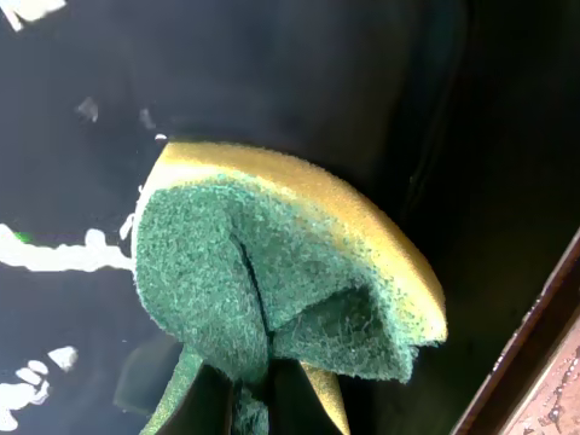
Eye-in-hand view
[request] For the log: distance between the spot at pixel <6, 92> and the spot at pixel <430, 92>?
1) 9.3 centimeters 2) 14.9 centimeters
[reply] 1
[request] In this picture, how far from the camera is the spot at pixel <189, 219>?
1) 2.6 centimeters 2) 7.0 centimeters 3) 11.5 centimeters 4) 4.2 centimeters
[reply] 2
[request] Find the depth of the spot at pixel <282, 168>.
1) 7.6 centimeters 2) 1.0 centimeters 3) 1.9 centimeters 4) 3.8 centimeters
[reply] 1
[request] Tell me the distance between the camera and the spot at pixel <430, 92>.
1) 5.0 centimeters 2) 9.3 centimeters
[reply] 2
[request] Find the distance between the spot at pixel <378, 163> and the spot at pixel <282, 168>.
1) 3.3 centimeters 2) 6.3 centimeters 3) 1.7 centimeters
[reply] 1
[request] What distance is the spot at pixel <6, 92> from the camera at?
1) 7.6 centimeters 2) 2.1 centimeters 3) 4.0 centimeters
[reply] 1
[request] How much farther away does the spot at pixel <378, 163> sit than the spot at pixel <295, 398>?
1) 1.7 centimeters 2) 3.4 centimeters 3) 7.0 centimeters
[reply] 2
